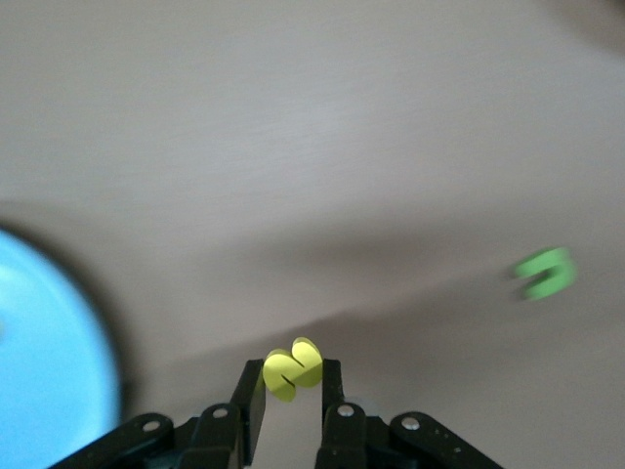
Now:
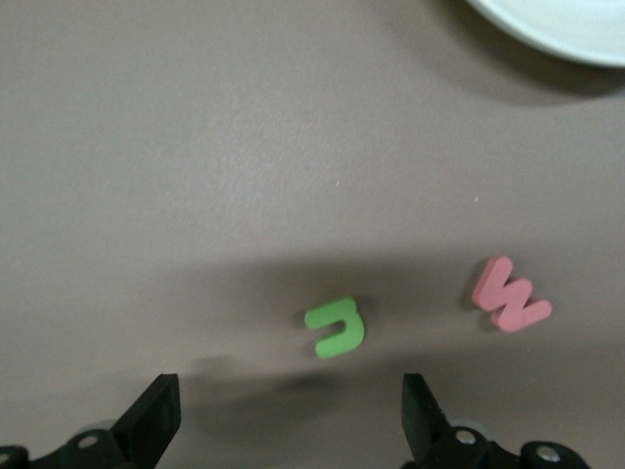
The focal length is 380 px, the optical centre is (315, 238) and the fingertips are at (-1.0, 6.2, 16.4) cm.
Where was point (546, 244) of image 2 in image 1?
out of view
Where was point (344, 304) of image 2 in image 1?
[553, 254]
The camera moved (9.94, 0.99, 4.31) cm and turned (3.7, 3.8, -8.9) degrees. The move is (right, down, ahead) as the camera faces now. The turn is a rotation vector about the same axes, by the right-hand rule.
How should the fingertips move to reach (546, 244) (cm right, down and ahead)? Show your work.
Match in image 1: out of view, so can't triangulate
Depth: about 17.6 cm
Right of the camera = (x - centre x) * depth / focal length = (546 - 315) * 17.6 / 380 = 10.7 cm
Down from the camera = (y - centre y) * depth / focal length = (244 - 238) * 17.6 / 380 = 0.3 cm
From the fingertips = (right, down, depth) - fingertips = (10.7, 0.3, 17.6) - (-1.0, 6.2, 16.4) = (11.7, -5.9, 1.2) cm
Between the fingers? no
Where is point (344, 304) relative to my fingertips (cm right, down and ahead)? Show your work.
Match in image 1: (553, 254)
Lens distortion: small
With the camera's turn undone = (553, 254) rotated by (-3.7, -3.8, 8.9) degrees = (514, 311)
Disparity in x = 514 - 344 = 170 px
Pixels from centre = 514 - 315 = 199 px
Depth = (focal length * move right - pixels from centre * move ahead) / disparity = (380 * 9.94 - 199 * 4.31) / 170 = (3777.2 - 857.69) / 170 = 2919.51 / 170 = 17.2 cm
Right of the camera = (x - centre x) * depth / focal length = (344 - 315) * 17.2 / 380 = 1.3 cm
Down from the camera = (y - centre y) * depth / focal length = (304 - 238) * 17.2 / 380 = 3.0 cm
From the fingertips = (right, down, depth) - fingertips = (1.3, 3.0, 17.2) - (-1.0, 6.2, 16.4) = (2.3, -3.2, 0.8) cm
Between the fingers? no
